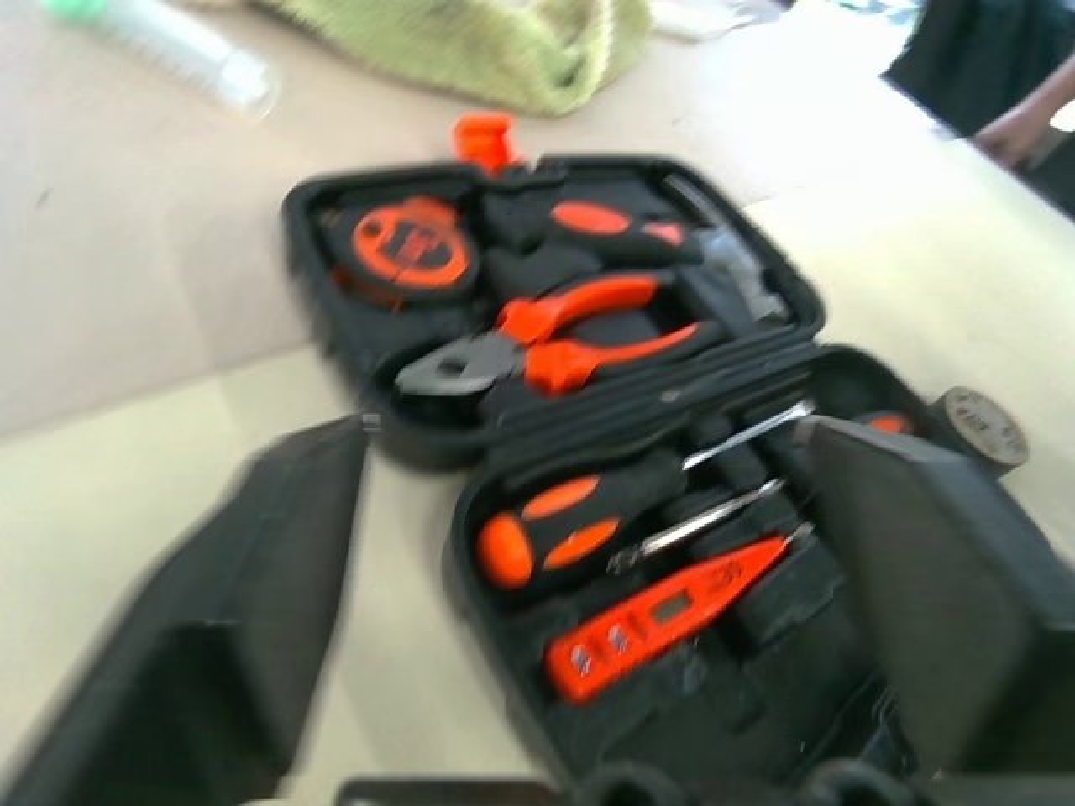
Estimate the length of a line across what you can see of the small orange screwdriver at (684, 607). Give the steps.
Actual size ≈ 1.8 cm
Endpoints: (666, 579), (698, 630)
Size in pixels = sqrt((698 - 666)^2 + (630 - 579)^2) = 60 px
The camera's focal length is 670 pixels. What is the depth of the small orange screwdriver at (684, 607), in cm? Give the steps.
Depth = focal length * actual size / size in pixels = 670 * 1.8 / 60 = 20.1 cm
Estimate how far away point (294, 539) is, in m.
0.072
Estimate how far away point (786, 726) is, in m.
0.209
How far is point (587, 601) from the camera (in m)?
0.205
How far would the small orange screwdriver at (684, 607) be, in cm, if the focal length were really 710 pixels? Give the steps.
Depth = focal length * actual size / size in pixels = 710 * 1.8 / 60 = 21.3 cm
